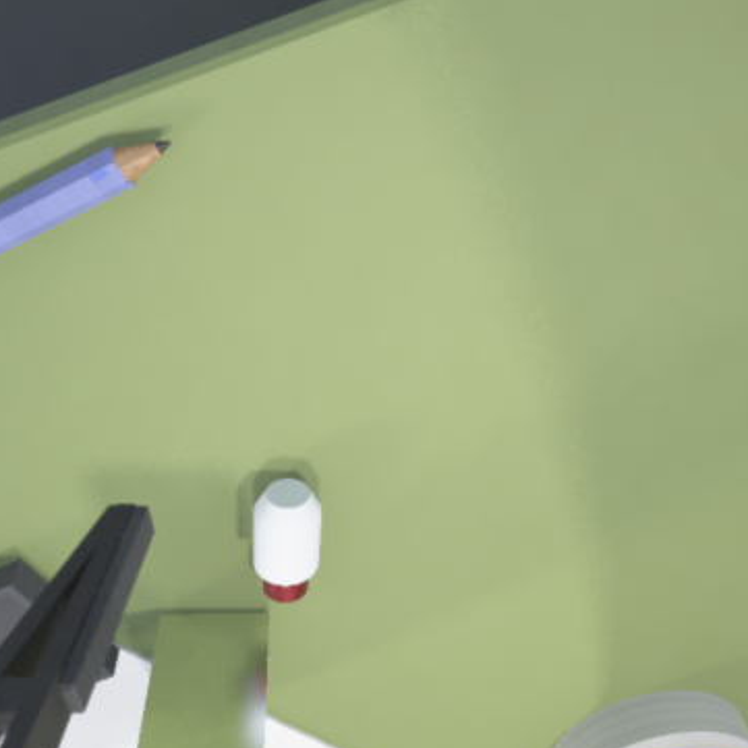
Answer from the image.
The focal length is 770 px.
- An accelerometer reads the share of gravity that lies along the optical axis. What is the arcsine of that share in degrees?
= 56
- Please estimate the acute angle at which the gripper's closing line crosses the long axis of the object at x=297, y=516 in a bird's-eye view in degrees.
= 83
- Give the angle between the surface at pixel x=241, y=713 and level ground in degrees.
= 90
